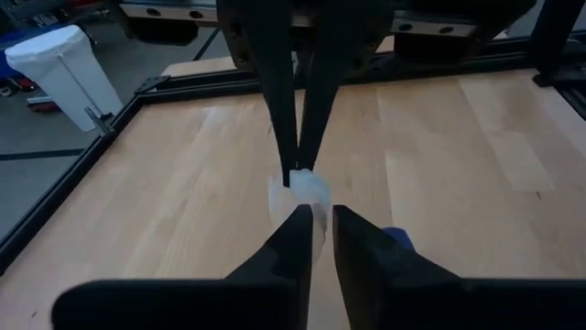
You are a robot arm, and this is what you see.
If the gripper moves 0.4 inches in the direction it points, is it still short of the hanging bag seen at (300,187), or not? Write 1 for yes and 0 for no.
1
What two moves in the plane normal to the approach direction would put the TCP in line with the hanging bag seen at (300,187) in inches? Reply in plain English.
0.3 inches left and 0.1 inches up.
